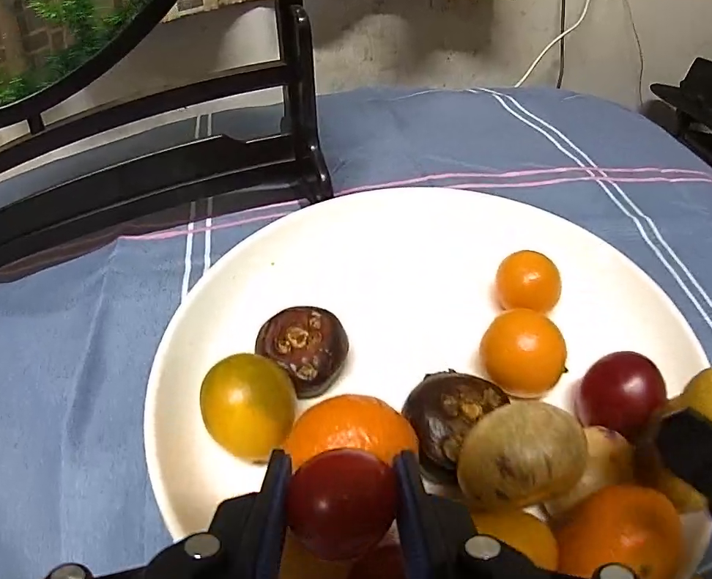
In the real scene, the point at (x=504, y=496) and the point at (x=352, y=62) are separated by 0.924 m, point to point.
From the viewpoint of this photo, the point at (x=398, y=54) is 0.866 m away.
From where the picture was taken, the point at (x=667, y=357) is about 0.184 m away.
